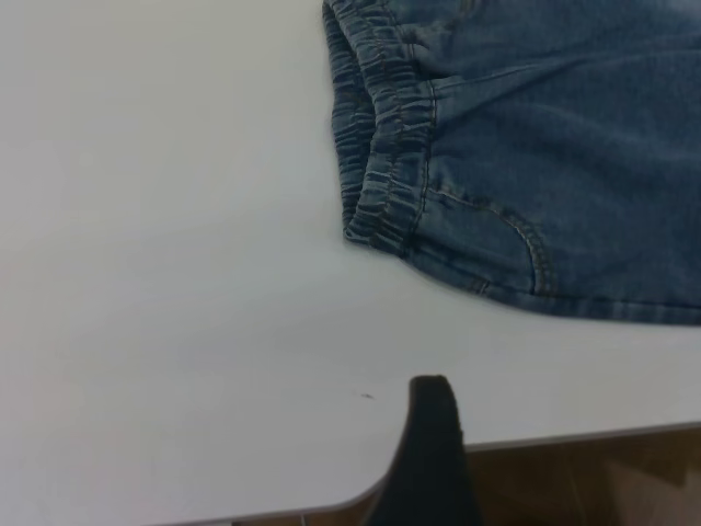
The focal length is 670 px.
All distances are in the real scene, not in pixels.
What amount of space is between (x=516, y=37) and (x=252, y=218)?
0.824 feet

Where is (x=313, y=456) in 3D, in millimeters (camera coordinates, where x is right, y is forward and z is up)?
(-25, 383, -106)

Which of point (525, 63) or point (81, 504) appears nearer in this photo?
point (81, 504)

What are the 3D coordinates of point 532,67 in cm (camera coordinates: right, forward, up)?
(13.3, 51.4, 15.5)

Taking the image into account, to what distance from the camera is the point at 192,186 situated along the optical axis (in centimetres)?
49.1

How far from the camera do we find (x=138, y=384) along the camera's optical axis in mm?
408

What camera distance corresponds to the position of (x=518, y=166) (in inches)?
19.32

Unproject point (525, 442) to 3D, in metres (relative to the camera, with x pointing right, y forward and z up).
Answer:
(0.097, 0.391, -0.099)

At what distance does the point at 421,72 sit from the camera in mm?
517

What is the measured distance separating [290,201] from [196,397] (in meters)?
0.157

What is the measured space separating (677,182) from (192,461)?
0.379m

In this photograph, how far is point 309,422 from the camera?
1.294 ft

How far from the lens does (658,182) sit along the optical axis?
19.05 inches

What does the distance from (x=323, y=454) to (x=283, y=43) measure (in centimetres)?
35.4

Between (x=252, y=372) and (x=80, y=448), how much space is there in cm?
10.5

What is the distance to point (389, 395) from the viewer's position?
40.3cm

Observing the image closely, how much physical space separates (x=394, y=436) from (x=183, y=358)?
0.139m

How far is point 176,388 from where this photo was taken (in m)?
0.407

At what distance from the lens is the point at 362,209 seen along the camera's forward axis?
460 mm
